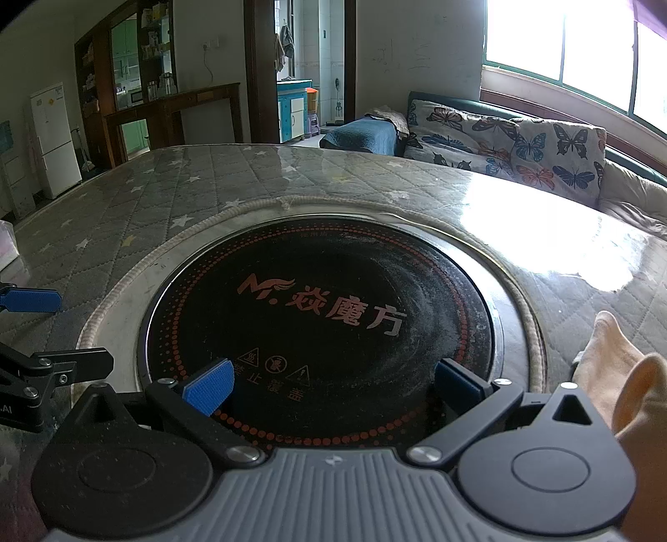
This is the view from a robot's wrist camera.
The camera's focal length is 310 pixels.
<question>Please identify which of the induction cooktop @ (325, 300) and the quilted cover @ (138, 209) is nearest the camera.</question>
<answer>the induction cooktop</answer>
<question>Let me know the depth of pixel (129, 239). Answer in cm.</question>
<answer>26.2 cm</answer>
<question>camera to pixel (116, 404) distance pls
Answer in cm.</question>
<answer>6.5 cm</answer>
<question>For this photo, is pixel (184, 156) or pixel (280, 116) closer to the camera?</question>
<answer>pixel (184, 156)</answer>
